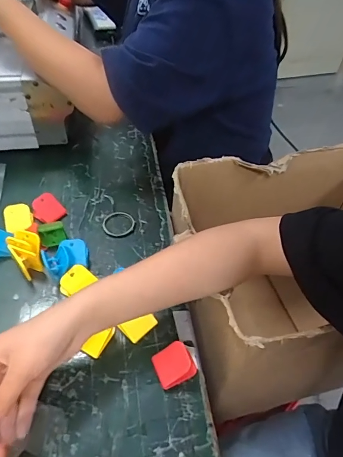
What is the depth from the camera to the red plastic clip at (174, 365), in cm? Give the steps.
Edge pixels: (166, 347), (183, 382)
True span across the view: about 4.3 cm
Span in pixels = sqrt((183 - 166)^2 + (382 - 347)^2) = 39 px
Focal length: about 360 px
Distance from the camera = focal length * true span / span in pixels = 360 * 4.3 / 39 = 39.7 cm
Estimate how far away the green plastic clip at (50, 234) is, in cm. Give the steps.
Edge pixels: (39, 237), (65, 232)
True span across the view: about 3.6 cm
Span in pixels = sqrt((65 - 39)^2 + (237 - 232)^2) = 26 px
Distance from the camera = focal length * true span / span in pixels = 360 * 3.6 / 26 = 49.8 cm
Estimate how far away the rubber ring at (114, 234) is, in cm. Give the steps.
Edge pixels: (102, 224), (135, 224)
True span across the view: about 5.0 cm
Span in pixels = 135 - 102 = 33 px
Distance from the camera = focal length * true span / span in pixels = 360 * 5.0 / 33 = 54.5 cm
